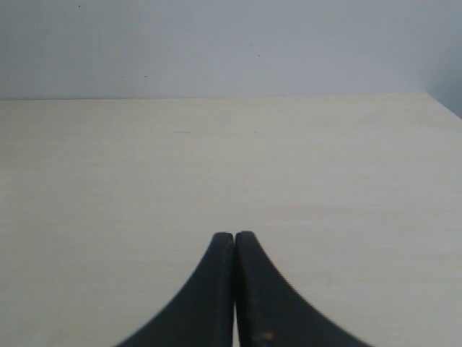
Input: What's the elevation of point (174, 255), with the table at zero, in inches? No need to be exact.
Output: 0 in
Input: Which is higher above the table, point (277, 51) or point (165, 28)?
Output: Point (165, 28)
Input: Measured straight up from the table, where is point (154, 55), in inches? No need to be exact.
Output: 3 in
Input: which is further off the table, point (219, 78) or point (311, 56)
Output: Point (311, 56)
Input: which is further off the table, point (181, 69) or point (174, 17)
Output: Point (174, 17)
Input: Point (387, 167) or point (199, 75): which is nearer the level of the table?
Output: Point (387, 167)
